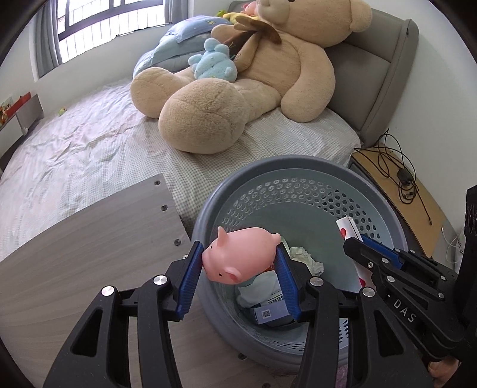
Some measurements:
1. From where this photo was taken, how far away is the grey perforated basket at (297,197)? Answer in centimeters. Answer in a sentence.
From the lens, the grey perforated basket at (297,197) is about 29.7cm away.
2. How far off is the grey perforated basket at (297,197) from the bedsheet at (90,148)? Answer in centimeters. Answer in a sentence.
A straight line from the bedsheet at (90,148) to the grey perforated basket at (297,197) would be 64.6cm long.
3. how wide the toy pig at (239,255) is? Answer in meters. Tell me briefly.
The toy pig at (239,255) measures 0.044m across.
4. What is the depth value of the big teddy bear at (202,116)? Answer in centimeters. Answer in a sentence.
Along the camera's viewing axis, the big teddy bear at (202,116) is 29.2cm out.
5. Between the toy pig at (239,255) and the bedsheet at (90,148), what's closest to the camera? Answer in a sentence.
Of the bedsheet at (90,148) and the toy pig at (239,255), the one nearer the lens is the toy pig.
